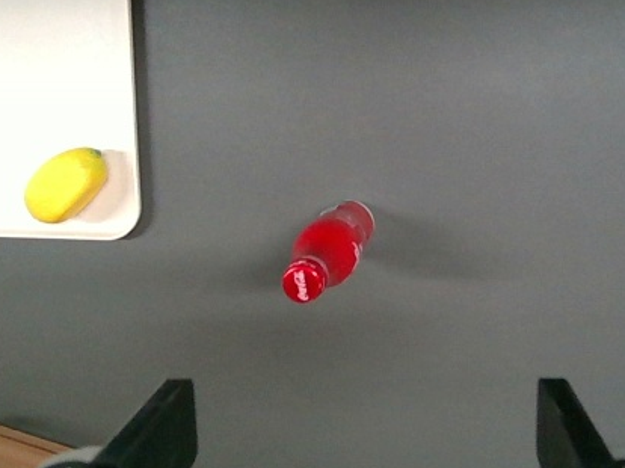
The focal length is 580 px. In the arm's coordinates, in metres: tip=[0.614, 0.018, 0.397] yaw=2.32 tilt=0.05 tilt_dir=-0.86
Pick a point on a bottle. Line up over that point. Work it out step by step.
Bottle: at (326, 248)
Where the gripper would land: (409, 192)
Error right in the picture ≈ -0.058 m
Error up in the picture ≈ -0.024 m
Picture right, in the arm's axes = (cos(yaw), sin(yaw)) = (cos(2.32), sin(2.32)) = (-0.681, 0.732)
Picture up, in the arm's axes = (-sin(yaw), cos(yaw)) = (-0.732, -0.681)
Move = error right × picture right + error up × picture up = -0.058 × (-0.681, 0.732) + (-0.024) × (-0.732, -0.681) = (0.057, -0.026) m
Goal = tip + move = (0.614, 0.018) + (0.057, -0.026) = (0.671, -0.008) m
Length of the move = √(0.057² + (-0.026)²) = 0.063 m
Lined up already (within 0.02 m)? 0.063 ≥ 0.02, so no
